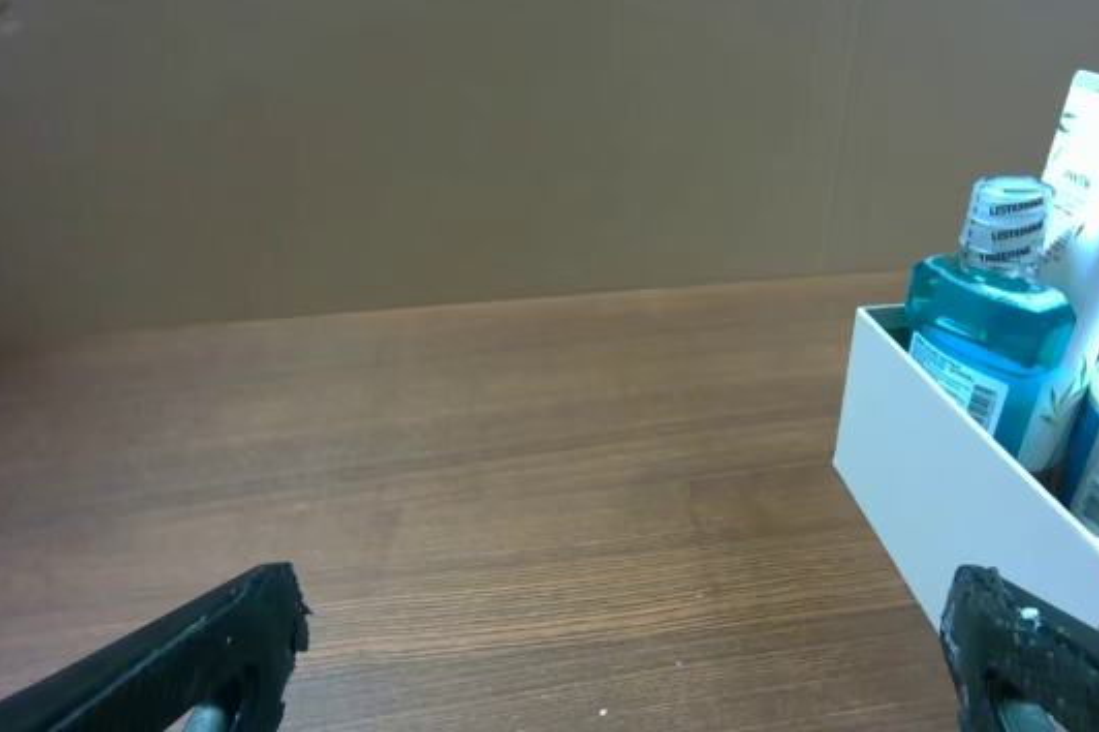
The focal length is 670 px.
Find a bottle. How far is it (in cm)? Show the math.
Position in the image: (988, 317)
Edge pixels: (915, 264), (1068, 337)
Apparent size = √((1068 − 915)² + (337 − 264)²) = 170 px
Actual size ≈ 7.3 cm
Depth = focal length × actual size / apparent size = 670 × 7.3 / 170 = 28.8 cm
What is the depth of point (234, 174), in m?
0.53
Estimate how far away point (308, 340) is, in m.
0.56
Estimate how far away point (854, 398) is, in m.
0.36
